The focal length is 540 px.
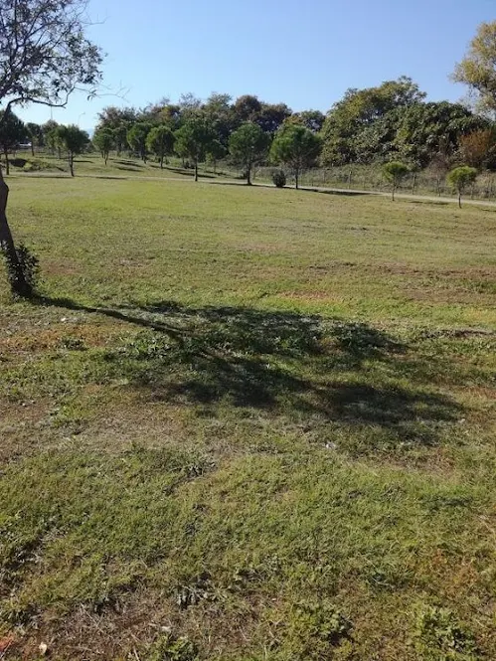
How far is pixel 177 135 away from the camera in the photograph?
60.0 m

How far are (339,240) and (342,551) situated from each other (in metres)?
16.2

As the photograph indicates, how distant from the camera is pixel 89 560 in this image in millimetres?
3240

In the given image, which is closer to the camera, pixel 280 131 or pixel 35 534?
pixel 35 534

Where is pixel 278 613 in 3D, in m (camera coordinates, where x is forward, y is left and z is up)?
(2.90, -0.17, -1.52)

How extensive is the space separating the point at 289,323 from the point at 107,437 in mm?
4524

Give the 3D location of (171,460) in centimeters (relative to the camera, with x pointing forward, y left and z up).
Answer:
(432, 61, -104)

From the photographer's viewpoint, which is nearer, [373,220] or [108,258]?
[108,258]

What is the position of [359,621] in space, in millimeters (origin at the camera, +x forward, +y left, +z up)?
(2859, -587, -1536)

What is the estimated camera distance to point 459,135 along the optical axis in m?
52.4

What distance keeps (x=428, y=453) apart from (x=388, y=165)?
39.9 metres

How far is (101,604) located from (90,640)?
0.68 ft

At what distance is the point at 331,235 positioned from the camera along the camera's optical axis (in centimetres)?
2002

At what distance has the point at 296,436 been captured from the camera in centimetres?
477

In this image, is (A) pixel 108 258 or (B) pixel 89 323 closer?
(B) pixel 89 323

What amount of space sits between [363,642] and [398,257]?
538 inches

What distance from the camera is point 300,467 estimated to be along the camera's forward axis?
426 cm

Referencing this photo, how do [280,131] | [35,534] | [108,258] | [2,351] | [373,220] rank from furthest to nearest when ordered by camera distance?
[280,131], [373,220], [108,258], [2,351], [35,534]

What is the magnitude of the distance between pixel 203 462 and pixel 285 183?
180 feet

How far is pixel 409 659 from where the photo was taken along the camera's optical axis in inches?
105

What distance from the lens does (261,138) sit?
56.2m

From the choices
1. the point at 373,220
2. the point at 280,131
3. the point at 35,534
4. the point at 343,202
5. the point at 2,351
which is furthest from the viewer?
the point at 280,131

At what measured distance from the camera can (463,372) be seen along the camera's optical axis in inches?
260
